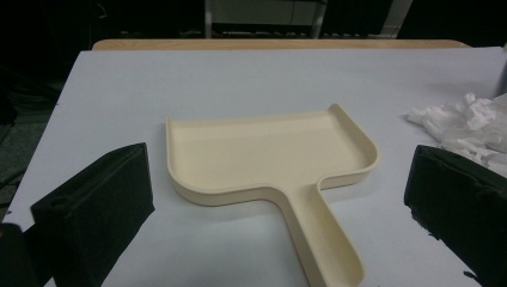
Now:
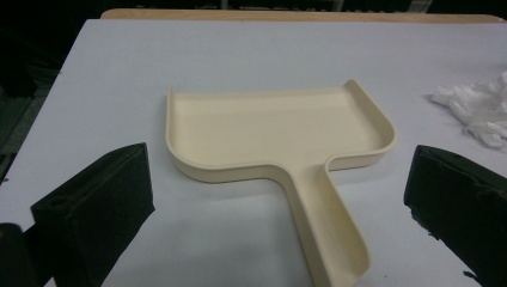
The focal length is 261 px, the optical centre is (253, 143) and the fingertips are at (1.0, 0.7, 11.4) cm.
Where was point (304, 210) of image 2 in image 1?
[300, 226]
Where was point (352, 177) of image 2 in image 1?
[342, 195]
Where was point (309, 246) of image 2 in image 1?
[307, 261]
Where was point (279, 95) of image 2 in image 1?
[269, 120]
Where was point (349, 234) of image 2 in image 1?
[343, 248]
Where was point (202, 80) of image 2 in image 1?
[196, 108]
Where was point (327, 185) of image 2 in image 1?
[320, 203]
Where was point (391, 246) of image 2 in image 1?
[382, 258]
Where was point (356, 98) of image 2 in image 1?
[340, 121]
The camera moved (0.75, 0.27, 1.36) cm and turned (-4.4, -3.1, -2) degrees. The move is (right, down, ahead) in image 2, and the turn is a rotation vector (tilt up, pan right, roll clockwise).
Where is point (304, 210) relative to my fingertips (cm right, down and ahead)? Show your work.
Match in image 1: (300, 226)
Lens distortion: small
With the camera's turn undone = (300, 226) rotated by (4.4, 3.1, 2) degrees = (311, 207)
Parallax in x = 311 - 304 = 7 px, too small to triangulate
Estimated depth ≈ 14.6 cm
Right of the camera = (x - centre x) · depth / focal length = (304 - 253) · 14.6 / 261 = 2.9 cm
Down from the camera = (y - centre y) · depth / focal length = (210 - 143) · 14.6 / 261 = 3.7 cm
Offset = (right, down, depth) - fingertips = (2.9, 3.7, 14.6) - (1.0, 0.7, 11.4) = (1.9, 3.0, 3.2) cm
Would closing now pinch that exact spot? no
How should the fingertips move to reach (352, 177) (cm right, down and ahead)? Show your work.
Match in image 1: (342, 195)
Lens distortion: small
With the camera's turn undone = (342, 195) rotated by (4.4, 3.1, 2) degrees = (355, 179)
Parallax in x = 355 - 352 = 3 px, too small to triangulate
Estimated depth ≈ 18.8 cm
Right of the camera = (x - centre x) · depth / focal length = (352 - 253) · 18.8 / 261 = 7.1 cm
Down from the camera = (y - centre y) · depth / focal length = (177 - 143) · 18.8 / 261 = 2.4 cm
Offset = (right, down, depth) - fingertips = (7.1, 2.4, 18.8) - (1.0, 0.7, 11.4) = (6.1, 1.7, 7.4) cm
Would closing now pinch that exact spot? no
